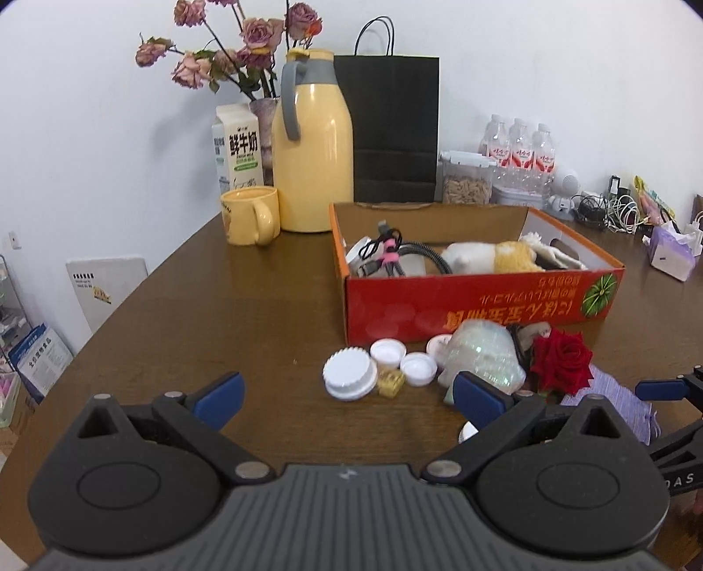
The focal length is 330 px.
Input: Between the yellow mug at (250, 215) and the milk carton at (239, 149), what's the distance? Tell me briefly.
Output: Just about 17.9 cm.
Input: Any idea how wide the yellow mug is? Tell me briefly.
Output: Something like 9.2 cm.
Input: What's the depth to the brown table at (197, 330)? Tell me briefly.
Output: Around 31.6 cm.
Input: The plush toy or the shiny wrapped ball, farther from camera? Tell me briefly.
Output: I'd go with the plush toy.
